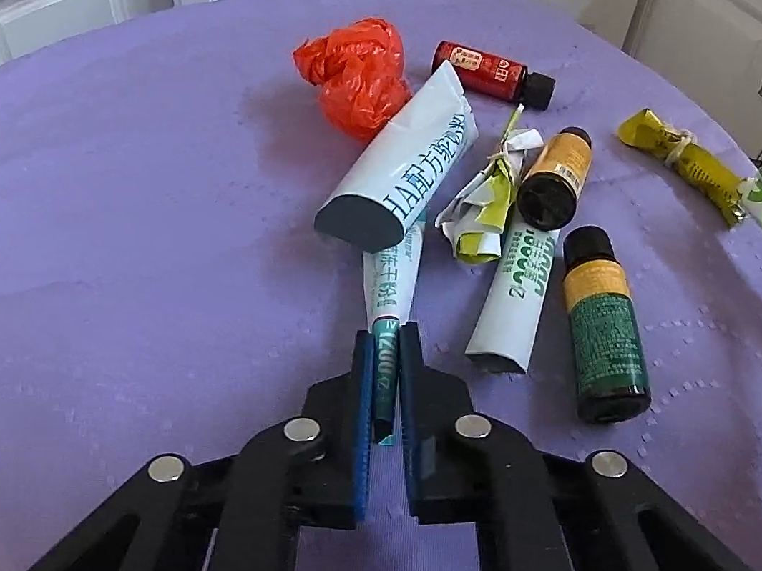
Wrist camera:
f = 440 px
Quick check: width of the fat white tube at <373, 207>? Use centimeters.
Roughly 2.8 centimeters.

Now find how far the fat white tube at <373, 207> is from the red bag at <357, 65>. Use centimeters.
Just about 8.1 centimeters.

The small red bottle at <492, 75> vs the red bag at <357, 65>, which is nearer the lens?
The red bag, it seems.

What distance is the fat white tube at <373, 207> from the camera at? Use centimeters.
It's about 13.4 centimeters away.

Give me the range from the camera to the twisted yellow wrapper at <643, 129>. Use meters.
Maybe 0.205 meters.

